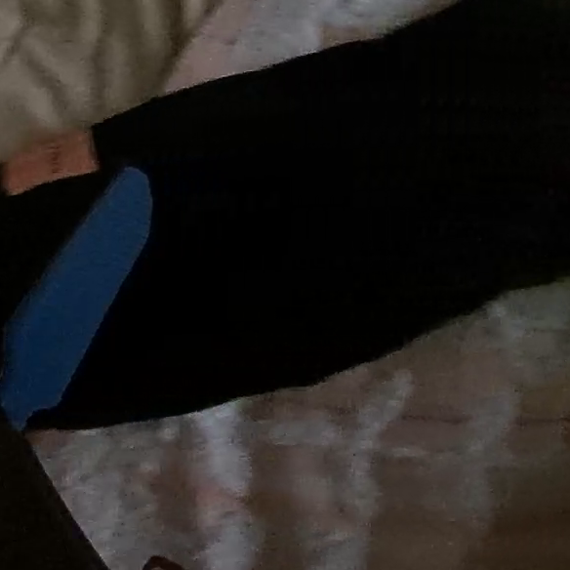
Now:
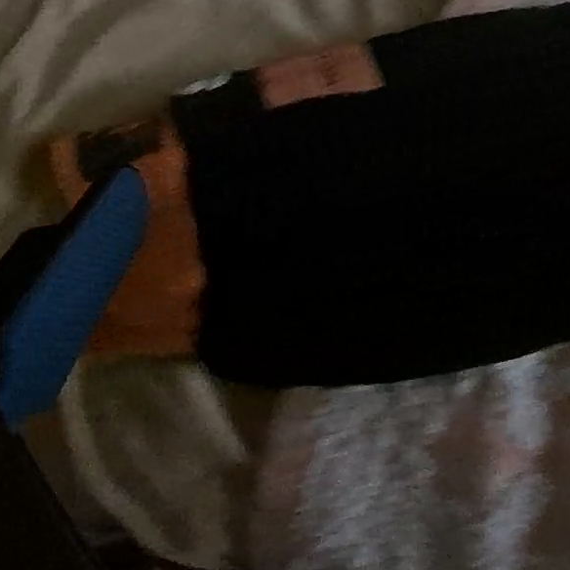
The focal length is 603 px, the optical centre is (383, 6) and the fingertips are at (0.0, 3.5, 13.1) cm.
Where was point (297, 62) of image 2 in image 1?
[34, 153]
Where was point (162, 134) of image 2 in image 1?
out of view
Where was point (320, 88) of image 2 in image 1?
[48, 175]
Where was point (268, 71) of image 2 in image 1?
[11, 163]
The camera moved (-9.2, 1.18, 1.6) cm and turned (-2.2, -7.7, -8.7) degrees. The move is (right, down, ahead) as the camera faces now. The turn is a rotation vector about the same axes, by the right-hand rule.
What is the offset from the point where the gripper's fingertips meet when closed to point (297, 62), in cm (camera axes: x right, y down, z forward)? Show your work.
Match in image 1: (34, 153)
Lens distortion: too large to triangulate
Depth ≈ 22.2 cm
Right of the camera = (x - centre x) · depth / focal length = (297 - 383) · 22.2 / 603 = -3.2 cm
Down from the camera = (y - centre y) · depth / focal length = (62 - 6) · 22.2 / 603 = 2.1 cm
Offset = (right, down, depth) - fingertips = (-3.2, 2.1, 22.2) - (0.0, 3.5, 13.1) = (-3.2, -1.4, 9.1) cm
Between the fingers? no
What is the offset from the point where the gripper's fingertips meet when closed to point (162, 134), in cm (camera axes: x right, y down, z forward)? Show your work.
Match in image 1: out of view, so can't triangulate
Depth ≈ 19.3 cm
Right of the camera ≈ -7.5 cm
Down from the camera ≈ 4.4 cm
Offset = (right, down, depth) - fingertips = (-7.5, 4.4, 19.3) - (0.0, 3.5, 13.1) = (-7.5, 0.9, 6.2) cm
Between the fingers? no
